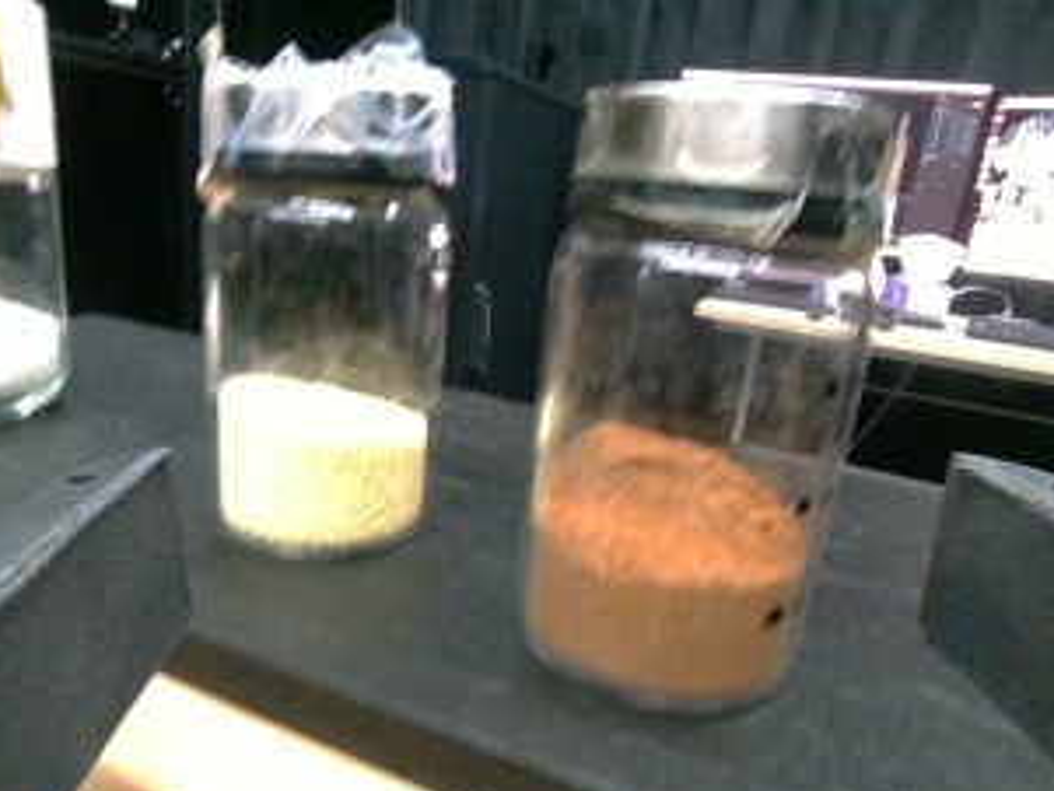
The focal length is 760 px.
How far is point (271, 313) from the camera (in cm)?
16.7
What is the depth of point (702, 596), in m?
0.13
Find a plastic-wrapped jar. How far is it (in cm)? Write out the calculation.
Position in the image: (327, 173)
Opposite edges: (325, 68), (325, 554)
Span in the image = 554 - 68 = 486 px
Actual span ≈ 10.7 cm
Depth = focal length * actual span / span in the image = 760 * 10.7 / 486 = 16.7 cm
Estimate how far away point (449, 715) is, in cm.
13.5
